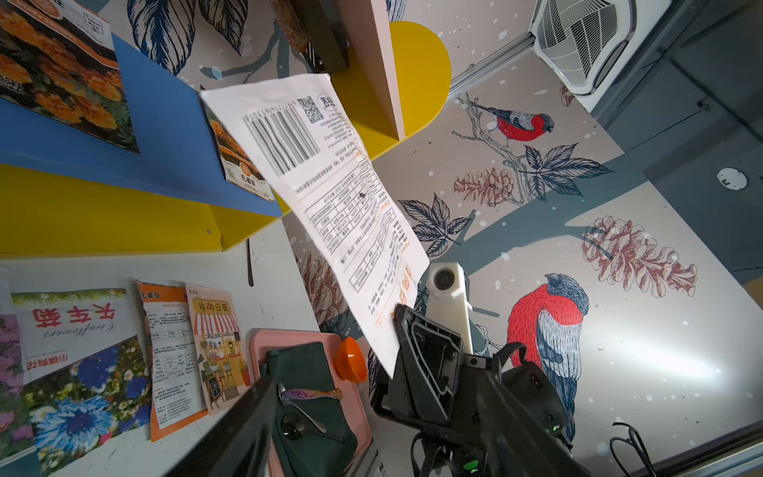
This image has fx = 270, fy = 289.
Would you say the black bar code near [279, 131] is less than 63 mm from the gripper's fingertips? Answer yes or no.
no
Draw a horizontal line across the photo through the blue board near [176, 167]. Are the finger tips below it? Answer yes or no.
Yes.
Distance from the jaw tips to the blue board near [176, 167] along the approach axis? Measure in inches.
Looks like 9.3 in.
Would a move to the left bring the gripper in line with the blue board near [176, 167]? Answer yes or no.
yes
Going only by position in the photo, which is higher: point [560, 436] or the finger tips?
The finger tips are higher in the photo.
